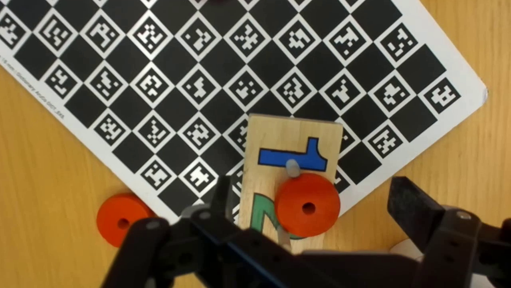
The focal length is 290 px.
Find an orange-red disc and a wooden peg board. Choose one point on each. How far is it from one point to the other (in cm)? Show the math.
Orange-red disc: at (307, 202), depth: about 16.2 cm
Wooden peg board: at (277, 133), depth: about 16.3 cm
Offset across the image: about 4.2 cm
Depth offset = 16.3 - 16.2 = 0.1 cm
Straight-line distance = sqrt(offset across the image^2 + depth offset^2) = sqrt(4.2^2 + 0.1^2) = 4.2 cm
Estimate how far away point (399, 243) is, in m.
0.202
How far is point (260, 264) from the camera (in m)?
0.082
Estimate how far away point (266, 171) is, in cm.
16.8
